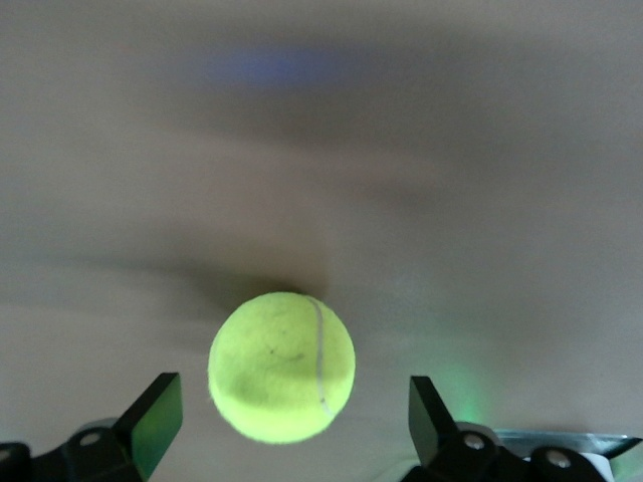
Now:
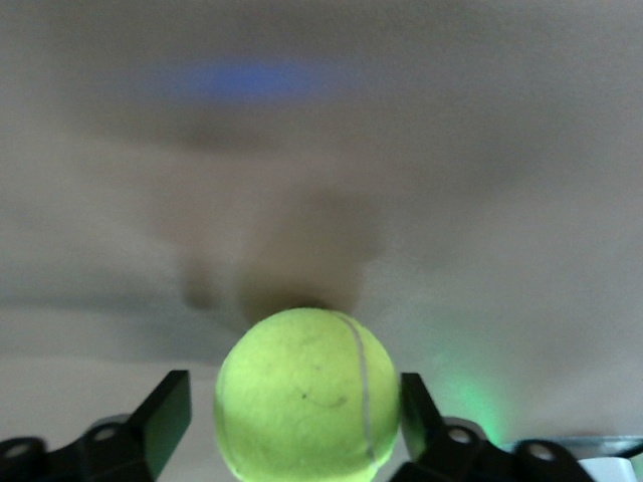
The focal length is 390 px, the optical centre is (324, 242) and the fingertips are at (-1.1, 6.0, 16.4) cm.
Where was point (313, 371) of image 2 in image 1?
[279, 334]
